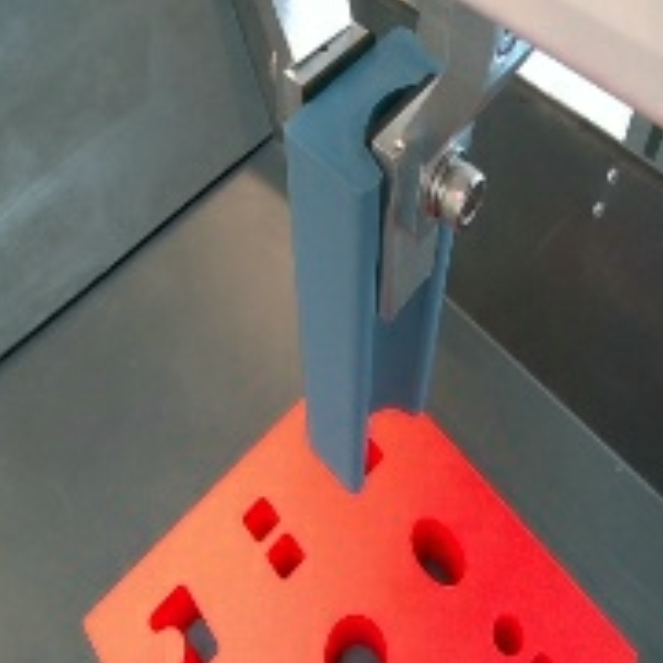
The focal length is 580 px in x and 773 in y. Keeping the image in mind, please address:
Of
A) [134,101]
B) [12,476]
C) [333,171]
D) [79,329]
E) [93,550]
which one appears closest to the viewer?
[333,171]

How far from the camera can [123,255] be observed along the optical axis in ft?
1.764

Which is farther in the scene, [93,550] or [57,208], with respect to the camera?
[57,208]

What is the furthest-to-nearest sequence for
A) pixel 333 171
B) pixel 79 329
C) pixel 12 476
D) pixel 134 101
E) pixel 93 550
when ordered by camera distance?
1. pixel 134 101
2. pixel 79 329
3. pixel 12 476
4. pixel 93 550
5. pixel 333 171

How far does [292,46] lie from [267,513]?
11.39 inches

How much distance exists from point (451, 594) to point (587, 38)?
11.93 inches

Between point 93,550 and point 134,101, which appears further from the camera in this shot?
point 134,101

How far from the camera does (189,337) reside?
49.4 centimetres

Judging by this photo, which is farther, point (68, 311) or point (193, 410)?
point (68, 311)

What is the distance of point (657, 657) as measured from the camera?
358 millimetres

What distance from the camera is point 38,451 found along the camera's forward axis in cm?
44.9

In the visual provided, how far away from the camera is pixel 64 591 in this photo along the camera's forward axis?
39.7cm

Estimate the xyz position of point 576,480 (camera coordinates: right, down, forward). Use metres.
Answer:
(0.180, 0.082, 0.416)

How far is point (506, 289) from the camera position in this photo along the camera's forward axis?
44.4 centimetres

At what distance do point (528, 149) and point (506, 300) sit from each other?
0.338 feet

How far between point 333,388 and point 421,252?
1.59 inches

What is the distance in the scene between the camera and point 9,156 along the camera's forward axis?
0.490 m

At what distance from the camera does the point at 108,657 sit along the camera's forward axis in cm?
32.8

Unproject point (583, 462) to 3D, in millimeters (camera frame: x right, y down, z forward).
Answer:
(188, 73, 423)

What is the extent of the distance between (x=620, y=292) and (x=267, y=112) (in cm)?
37.7

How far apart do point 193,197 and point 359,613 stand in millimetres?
359

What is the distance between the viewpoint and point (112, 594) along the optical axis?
34.5 centimetres

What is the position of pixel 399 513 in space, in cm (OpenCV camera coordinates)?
(4.3, 8.6, 35.9)
